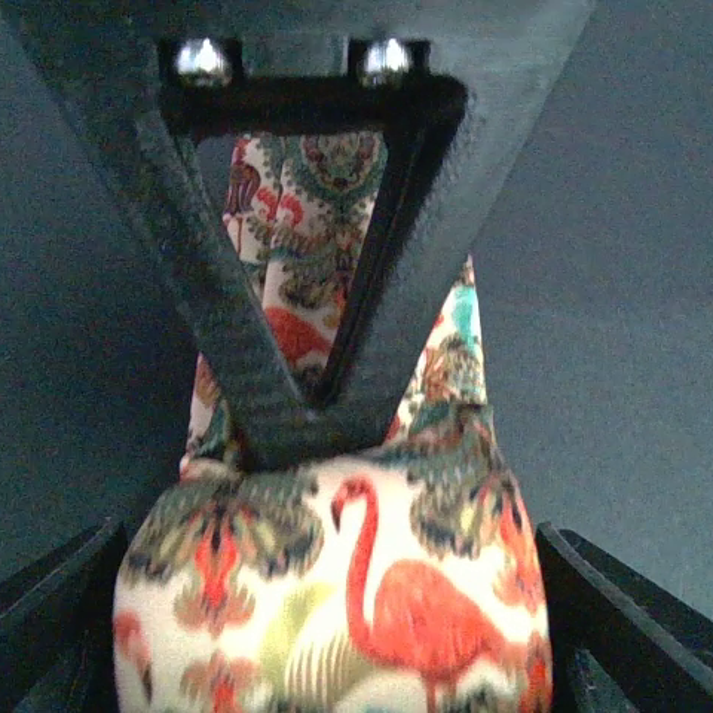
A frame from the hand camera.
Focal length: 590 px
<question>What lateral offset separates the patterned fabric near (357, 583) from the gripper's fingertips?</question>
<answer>0.3 centimeters to the right</answer>
